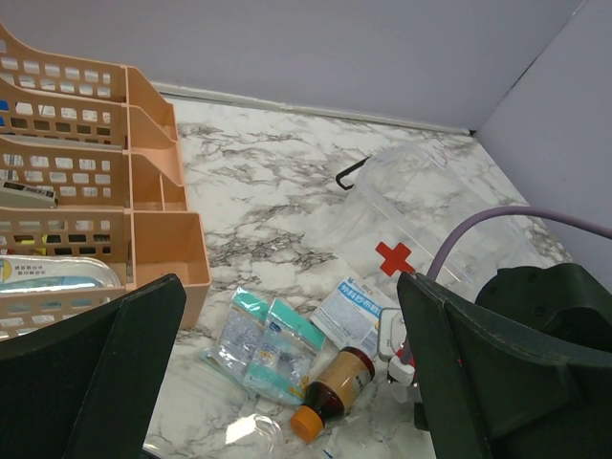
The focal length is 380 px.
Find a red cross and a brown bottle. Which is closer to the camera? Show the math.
Red cross: pixel (396, 257), depth ≈ 46.4 cm
Brown bottle: pixel (332, 392), depth ≈ 35.5 cm
Comparison: 35.5 < 46.4
Answer: brown bottle
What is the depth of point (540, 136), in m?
0.848
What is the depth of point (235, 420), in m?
0.350
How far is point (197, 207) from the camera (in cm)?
48.8
